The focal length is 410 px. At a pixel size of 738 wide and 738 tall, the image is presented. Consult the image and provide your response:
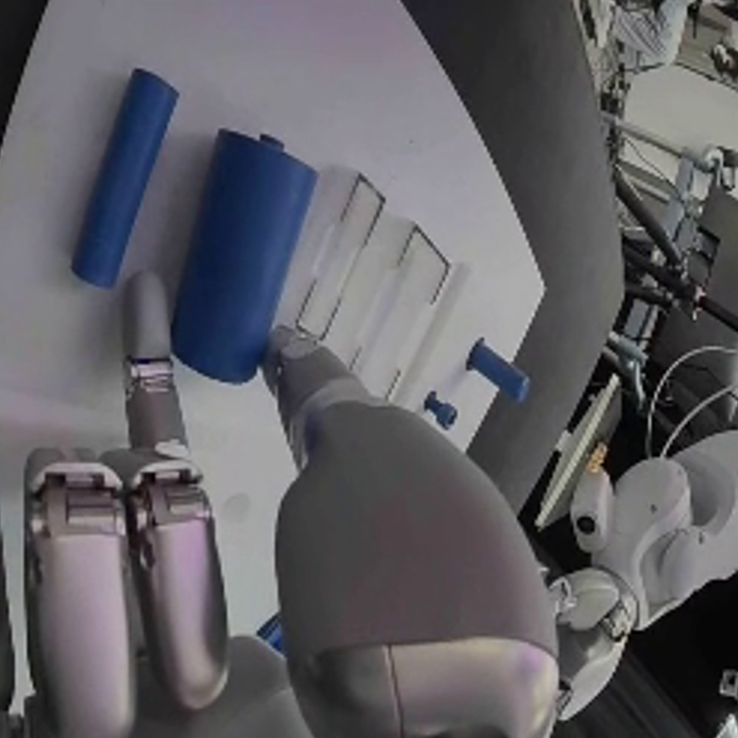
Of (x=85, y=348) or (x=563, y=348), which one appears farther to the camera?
(x=563, y=348)

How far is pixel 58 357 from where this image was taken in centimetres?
10.2

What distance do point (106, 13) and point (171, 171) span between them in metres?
0.045

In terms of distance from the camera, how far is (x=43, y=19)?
0.067 meters

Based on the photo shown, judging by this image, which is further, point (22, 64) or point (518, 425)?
point (518, 425)

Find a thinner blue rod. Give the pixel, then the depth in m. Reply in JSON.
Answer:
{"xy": [121, 180], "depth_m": 0.088}

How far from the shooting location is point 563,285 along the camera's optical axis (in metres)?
0.418

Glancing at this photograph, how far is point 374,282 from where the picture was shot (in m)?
0.175

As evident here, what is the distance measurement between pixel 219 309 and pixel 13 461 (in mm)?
86

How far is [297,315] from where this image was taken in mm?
159

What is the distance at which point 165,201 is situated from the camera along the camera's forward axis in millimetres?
113

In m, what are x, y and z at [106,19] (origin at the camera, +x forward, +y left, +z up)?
(0.080, 0.064, 0.081)

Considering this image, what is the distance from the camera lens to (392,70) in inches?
6.31

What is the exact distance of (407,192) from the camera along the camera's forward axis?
0.192 meters

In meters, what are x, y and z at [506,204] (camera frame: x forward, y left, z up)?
(0.265, -0.095, 0.086)

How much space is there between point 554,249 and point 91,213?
1.223ft

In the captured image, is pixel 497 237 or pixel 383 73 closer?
pixel 383 73

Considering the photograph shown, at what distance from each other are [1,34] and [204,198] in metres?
0.072

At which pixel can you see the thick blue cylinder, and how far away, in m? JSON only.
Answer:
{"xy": [240, 249], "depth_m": 0.110}
